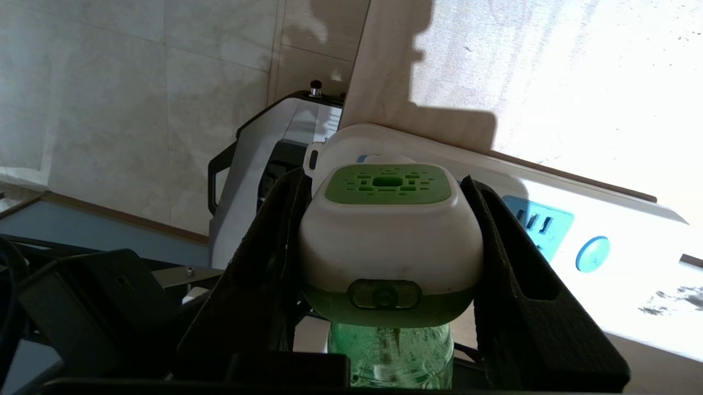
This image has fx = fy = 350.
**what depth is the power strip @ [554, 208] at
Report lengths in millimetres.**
165 mm

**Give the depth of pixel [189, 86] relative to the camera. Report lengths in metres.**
1.097 m

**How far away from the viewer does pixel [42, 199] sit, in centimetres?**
141.0 cm

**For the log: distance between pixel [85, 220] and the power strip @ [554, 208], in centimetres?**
166.3 cm

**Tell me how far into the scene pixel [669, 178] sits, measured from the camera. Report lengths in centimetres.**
18.4 cm

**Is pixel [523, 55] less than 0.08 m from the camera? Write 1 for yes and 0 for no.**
0

